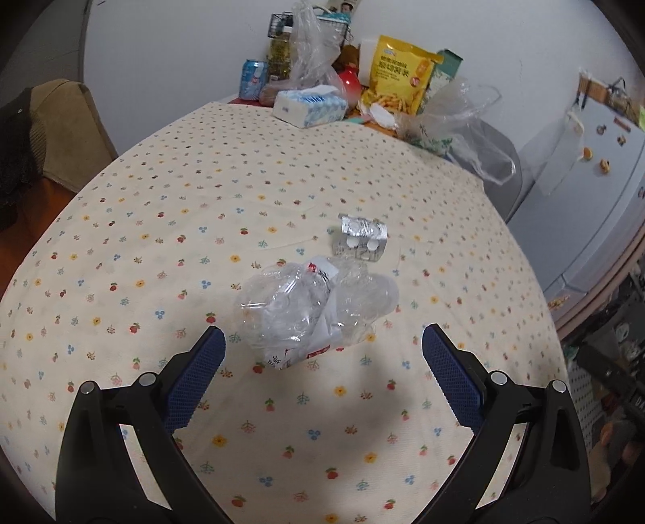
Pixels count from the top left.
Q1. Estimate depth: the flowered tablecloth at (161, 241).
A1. Looks like 178 mm.

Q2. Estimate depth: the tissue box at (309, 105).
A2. Looks like 386 mm.

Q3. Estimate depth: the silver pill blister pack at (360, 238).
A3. Looks like 203 mm.

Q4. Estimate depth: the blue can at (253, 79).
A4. Looks like 467 mm.

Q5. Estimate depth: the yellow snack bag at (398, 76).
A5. Looks like 571 mm.

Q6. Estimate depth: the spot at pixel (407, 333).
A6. Looks like 181 mm.

